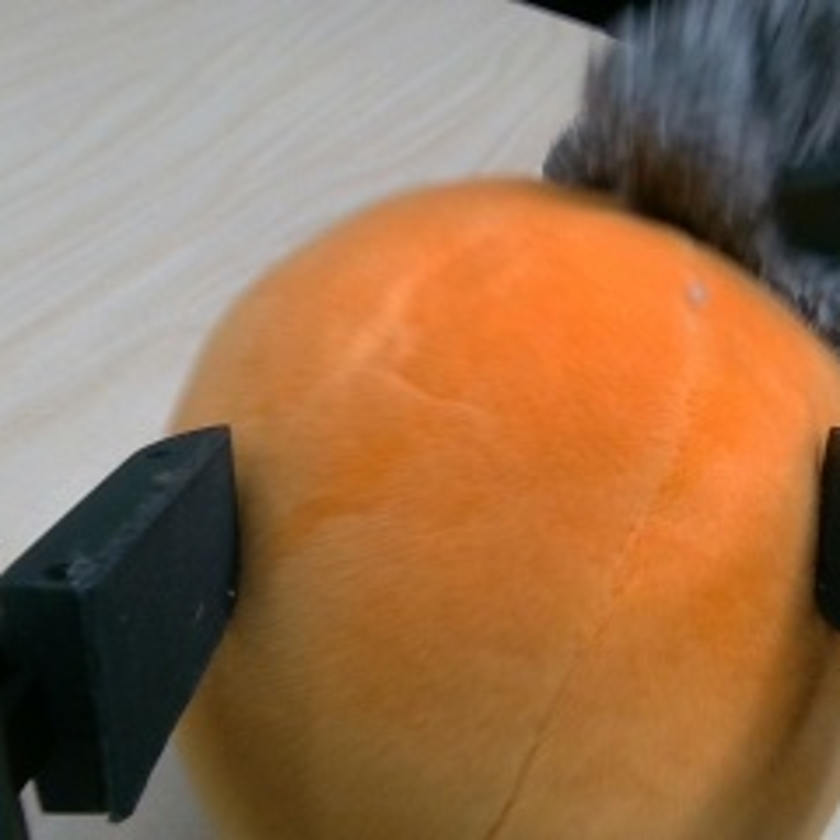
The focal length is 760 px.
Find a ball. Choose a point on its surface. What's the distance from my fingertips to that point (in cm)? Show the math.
Where the fingertips would meet: at (523, 470), depth ≈ 11.4 cm
Ball: at (523, 456), depth ≈ 8.7 cm
Forward = object depth - fingertip depth = 8.7 - 11.4 = -2.7 cm
Right of the fingertips ≈ -0.2 cm
Down from the fingertips ≈ -0.3 cm
Straight-line distance = √(forward² + right² + down²) = √((-2.7)² + (-0.2)² + (-0.3)²) = 2.7 cm
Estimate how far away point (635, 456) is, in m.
0.101
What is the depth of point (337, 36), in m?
0.375
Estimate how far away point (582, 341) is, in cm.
9.1
